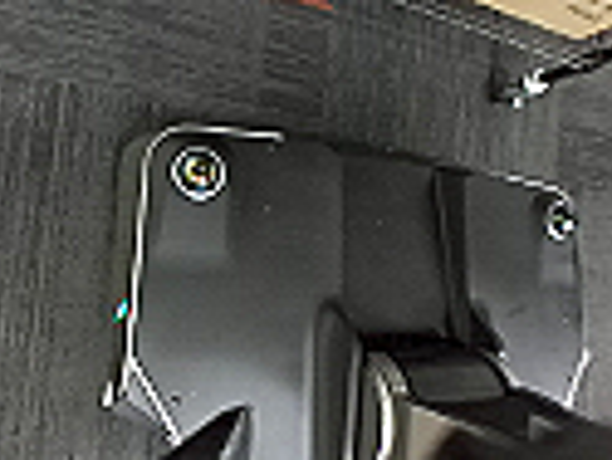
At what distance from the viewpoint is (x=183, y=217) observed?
0.465 m

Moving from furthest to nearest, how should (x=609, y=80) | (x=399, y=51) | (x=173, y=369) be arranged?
1. (x=609, y=80)
2. (x=399, y=51)
3. (x=173, y=369)

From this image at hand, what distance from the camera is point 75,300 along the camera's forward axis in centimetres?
67.9

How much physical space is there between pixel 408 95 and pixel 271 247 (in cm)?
58.6

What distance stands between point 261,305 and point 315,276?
2.91 inches

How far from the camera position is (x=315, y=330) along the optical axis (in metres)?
0.502

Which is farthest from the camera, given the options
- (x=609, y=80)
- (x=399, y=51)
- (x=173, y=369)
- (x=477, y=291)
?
(x=609, y=80)

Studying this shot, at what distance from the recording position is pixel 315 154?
0.541 meters

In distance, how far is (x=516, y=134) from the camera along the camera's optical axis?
40.90 inches

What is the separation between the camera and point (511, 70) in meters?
1.038

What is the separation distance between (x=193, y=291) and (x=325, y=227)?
172mm

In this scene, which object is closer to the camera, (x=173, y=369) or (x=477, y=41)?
(x=173, y=369)

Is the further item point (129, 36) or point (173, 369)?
point (129, 36)

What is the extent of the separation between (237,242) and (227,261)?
0.080ft

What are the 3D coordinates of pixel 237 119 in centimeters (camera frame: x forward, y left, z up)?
(78.6, 12.1, 19.5)

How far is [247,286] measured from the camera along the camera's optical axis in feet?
1.571

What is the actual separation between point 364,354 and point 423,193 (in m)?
0.280

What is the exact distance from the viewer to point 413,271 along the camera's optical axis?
0.604 metres

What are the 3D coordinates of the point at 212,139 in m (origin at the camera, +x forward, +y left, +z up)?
(0.490, 0.103, 0.100)

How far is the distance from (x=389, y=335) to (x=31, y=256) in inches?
21.14

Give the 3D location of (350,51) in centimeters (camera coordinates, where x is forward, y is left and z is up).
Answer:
(88.0, -8.8, 35.5)

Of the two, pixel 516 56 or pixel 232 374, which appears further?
pixel 516 56

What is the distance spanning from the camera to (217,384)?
0.454 meters
